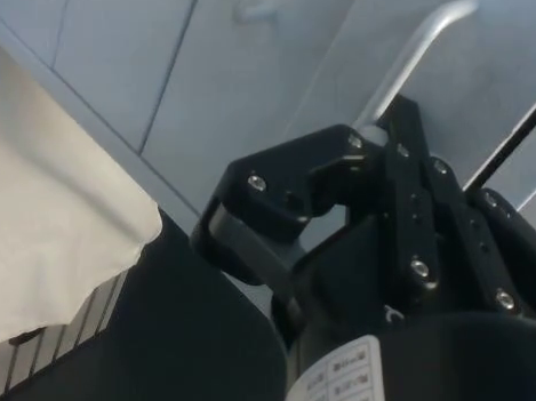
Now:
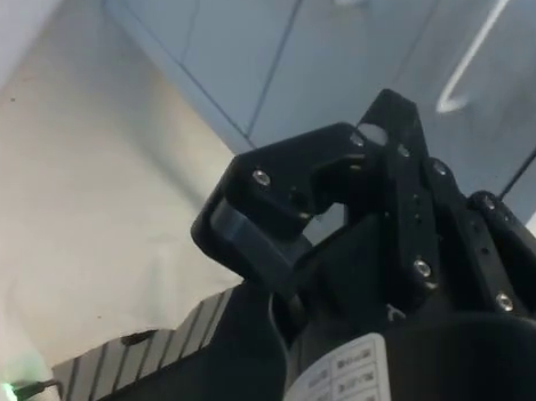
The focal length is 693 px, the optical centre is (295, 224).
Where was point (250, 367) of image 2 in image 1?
[153, 346]
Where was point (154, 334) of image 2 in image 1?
[45, 330]
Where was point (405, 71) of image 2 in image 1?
[322, 94]
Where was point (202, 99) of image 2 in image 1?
[82, 110]
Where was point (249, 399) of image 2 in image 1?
[155, 380]
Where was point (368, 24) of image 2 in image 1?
[276, 40]
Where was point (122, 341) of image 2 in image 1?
[10, 342]
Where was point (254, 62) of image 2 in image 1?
[141, 72]
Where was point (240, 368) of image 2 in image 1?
[142, 349]
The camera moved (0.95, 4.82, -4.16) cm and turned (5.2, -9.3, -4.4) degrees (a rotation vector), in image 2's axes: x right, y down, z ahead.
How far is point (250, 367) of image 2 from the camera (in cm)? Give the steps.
In image 1: (153, 346)
Lens distortion: small
With the camera's turn undone = (153, 346) rotated by (-5.2, 9.3, 4.4) degrees = (254, 402)
Disparity in y = 402 − 367 = 35 px
Pixels from centre = 402 − 224 = 178 px
Depth = (focal length × move down − pixels from centre × move ahead) / disparity = (693 × 4.82 − 178 × (-4.16)) / 35 = (3340.26 − (-740.48)) / 35 = 4080.74 / 35 = 116.6 cm
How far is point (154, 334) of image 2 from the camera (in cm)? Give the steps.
In image 1: (45, 330)
Lens distortion: small
With the camera's turn undone = (45, 330) rotated by (-5.2, 9.3, 4.4) degrees = (154, 374)
Disparity in y = 374 − 334 = 40 px
Pixels from centre = 374 − 224 = 150 px
Depth = (focal length × move down − pixels from centre × move ahead) / disparity = (693 × 4.82 − 150 × (-4.16)) / 40 = (3340.26 − (-624)) / 40 = 3964.26 / 40 = 99.1 cm
